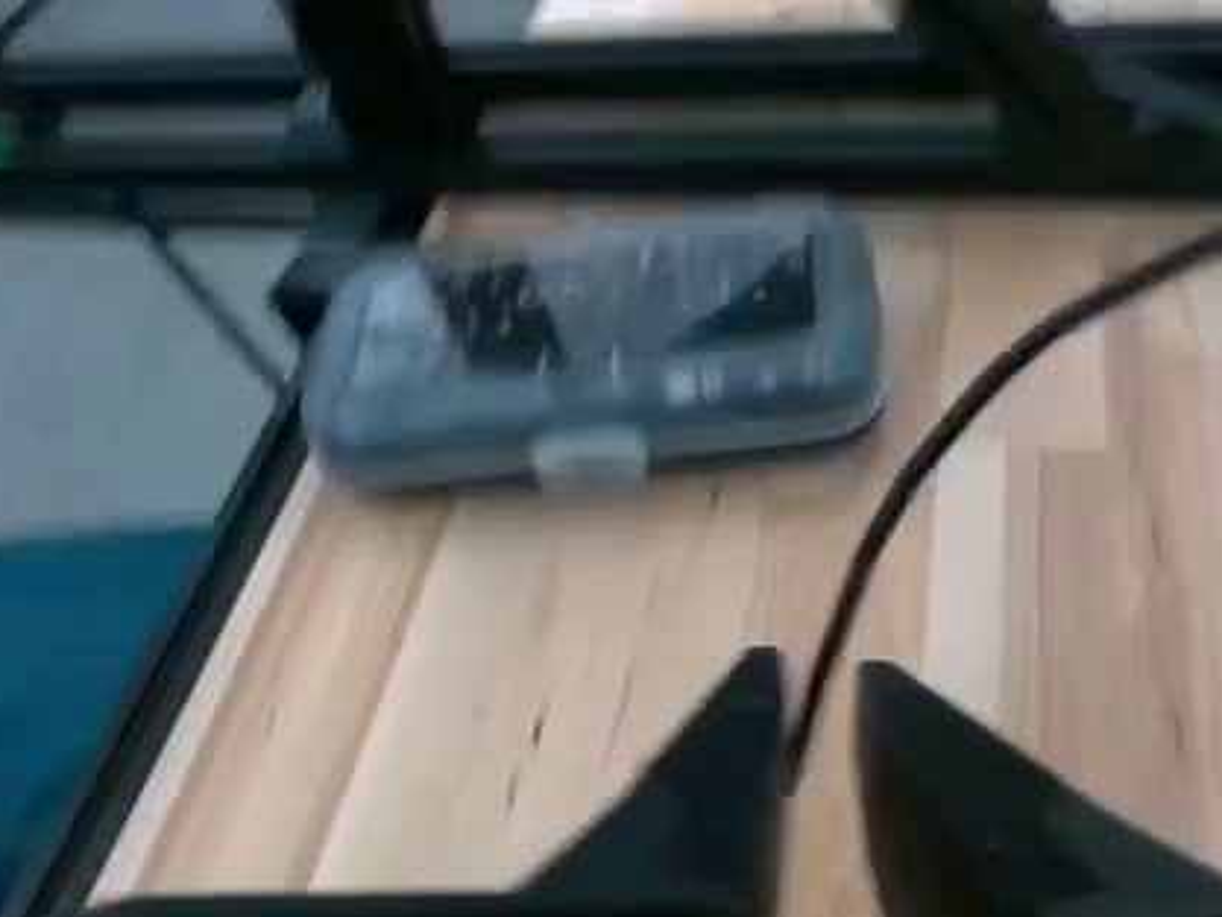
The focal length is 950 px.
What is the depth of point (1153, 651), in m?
0.22
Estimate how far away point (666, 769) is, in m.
0.07
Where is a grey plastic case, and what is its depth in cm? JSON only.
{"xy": [649, 394], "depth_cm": 24.3}
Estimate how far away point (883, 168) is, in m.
0.30
